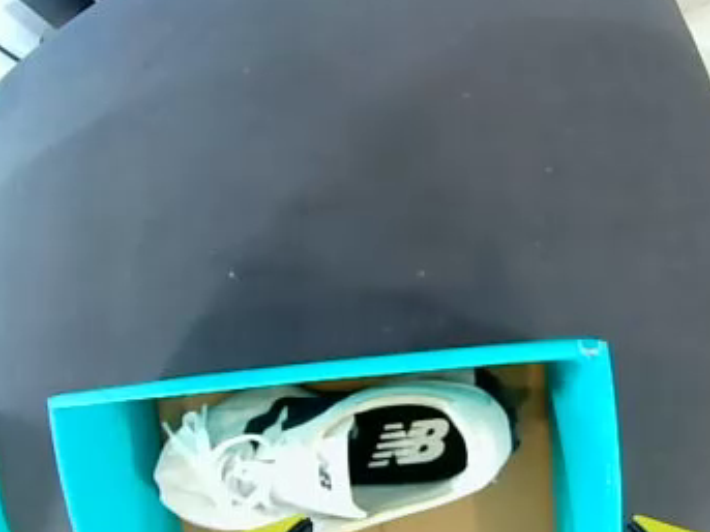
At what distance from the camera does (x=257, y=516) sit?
0.838 feet

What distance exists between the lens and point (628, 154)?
33.7 cm

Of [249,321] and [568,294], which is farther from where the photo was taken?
[249,321]

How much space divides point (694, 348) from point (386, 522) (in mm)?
310

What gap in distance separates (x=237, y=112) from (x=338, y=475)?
364 mm

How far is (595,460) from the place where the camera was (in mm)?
191

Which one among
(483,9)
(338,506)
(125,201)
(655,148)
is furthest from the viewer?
(125,201)

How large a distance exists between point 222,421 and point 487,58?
393 mm

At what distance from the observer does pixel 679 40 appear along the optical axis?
0.351 metres

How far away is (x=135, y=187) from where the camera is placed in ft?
1.463

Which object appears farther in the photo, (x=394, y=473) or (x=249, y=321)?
(x=249, y=321)

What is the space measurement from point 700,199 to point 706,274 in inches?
2.91

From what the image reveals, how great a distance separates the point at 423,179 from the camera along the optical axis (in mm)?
371

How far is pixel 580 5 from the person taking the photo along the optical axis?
38.1 centimetres

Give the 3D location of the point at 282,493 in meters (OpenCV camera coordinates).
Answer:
(-0.052, 0.136, 0.245)

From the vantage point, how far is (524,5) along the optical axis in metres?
0.393

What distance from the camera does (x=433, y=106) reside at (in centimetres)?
38.4

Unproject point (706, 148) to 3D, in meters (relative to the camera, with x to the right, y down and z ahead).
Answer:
(0.329, -0.140, 0.321)

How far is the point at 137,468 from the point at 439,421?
0.902 feet

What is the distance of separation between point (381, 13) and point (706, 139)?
0.360 metres

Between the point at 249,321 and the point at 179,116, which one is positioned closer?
the point at 249,321

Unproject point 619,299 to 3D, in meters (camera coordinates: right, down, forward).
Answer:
(0.216, 0.021, 0.314)

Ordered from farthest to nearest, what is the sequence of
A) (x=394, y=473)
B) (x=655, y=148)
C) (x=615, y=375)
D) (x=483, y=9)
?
(x=483, y=9), (x=655, y=148), (x=615, y=375), (x=394, y=473)
